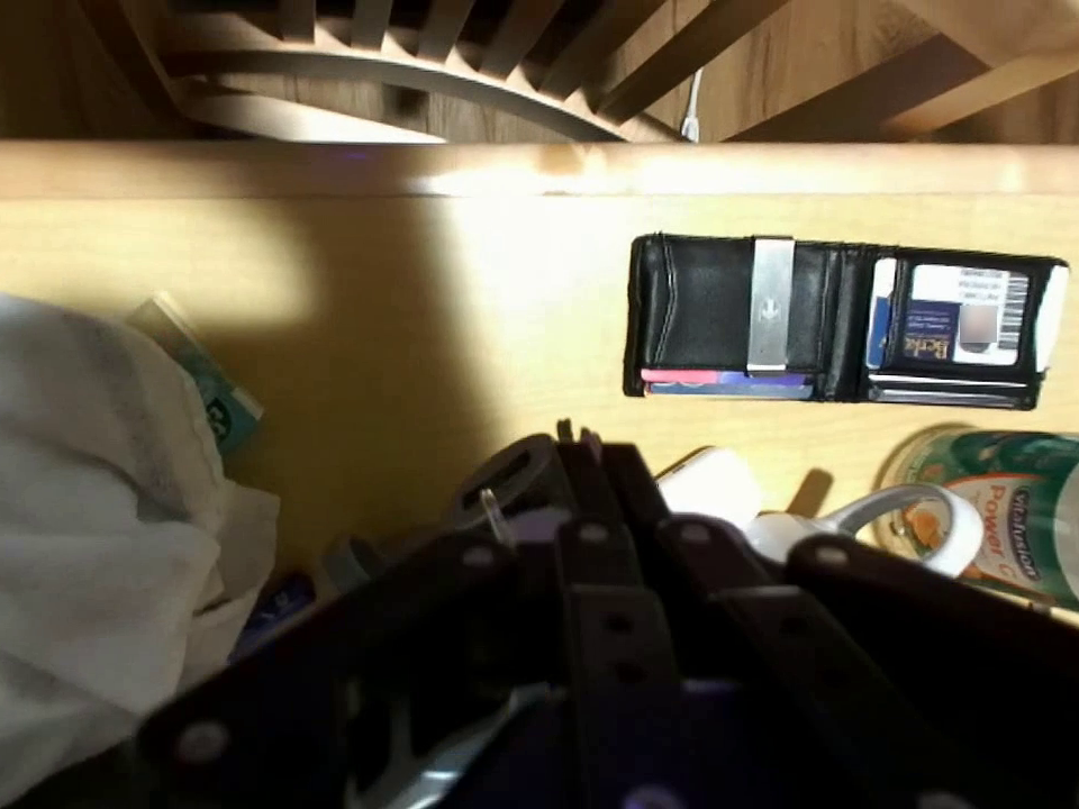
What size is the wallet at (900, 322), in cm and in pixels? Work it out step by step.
Actual size: about 23.0 cm
Edge pixels: (628, 314), (1056, 328)
Size in the image = sqrt((1056 - 628)^2 + (328 - 314)^2) = 428 px
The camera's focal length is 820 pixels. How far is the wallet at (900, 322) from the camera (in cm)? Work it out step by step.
Depth = focal length * actual size / size in the image = 820 * 23.0 / 428 = 44.1 cm
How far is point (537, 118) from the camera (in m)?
0.64
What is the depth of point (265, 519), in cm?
37.7
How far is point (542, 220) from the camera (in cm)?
40.1
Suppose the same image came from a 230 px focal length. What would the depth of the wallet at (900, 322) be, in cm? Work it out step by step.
Depth = focal length * actual size / size in the image = 230 * 23.0 / 428 = 12.4 cm
